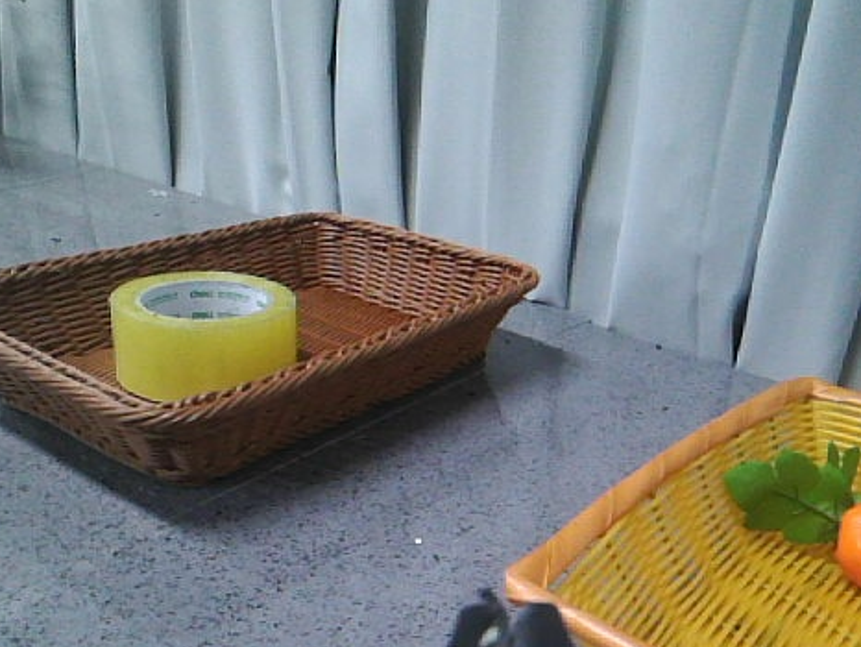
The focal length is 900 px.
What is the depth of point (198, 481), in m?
0.49
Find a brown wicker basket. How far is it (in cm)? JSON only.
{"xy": [377, 281], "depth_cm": 73.6}
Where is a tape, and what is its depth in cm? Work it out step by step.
Position in the image: (193, 329)
Edge pixels: (113, 342), (296, 324)
Span in the image = sqrt((296 - 113)**2 + (342 - 324)**2) = 184 px
Real span ~ 10.7 cm
Distance = focal length * real span / span in the image = 900 * 10.7 / 184 = 52.3 cm
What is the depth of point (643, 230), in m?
0.71
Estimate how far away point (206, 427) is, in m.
0.44
